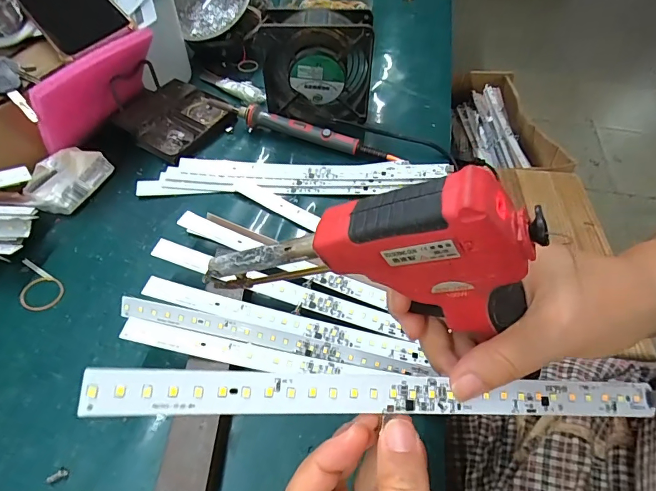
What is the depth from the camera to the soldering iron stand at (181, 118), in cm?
47.4
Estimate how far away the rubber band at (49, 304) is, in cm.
35.4
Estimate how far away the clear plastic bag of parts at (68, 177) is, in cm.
42.2
